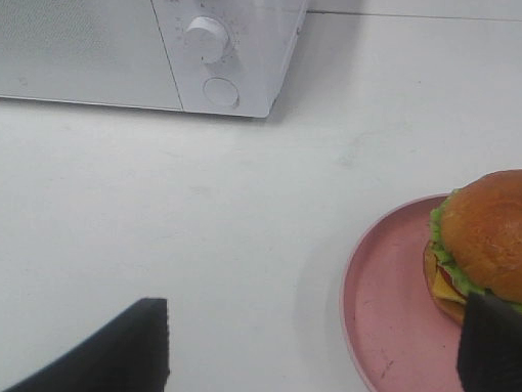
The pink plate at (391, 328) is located 11.0 in from the end effector's fingertips.
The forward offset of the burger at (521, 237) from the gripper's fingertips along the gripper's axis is 7.4 in.
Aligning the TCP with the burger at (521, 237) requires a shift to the right.
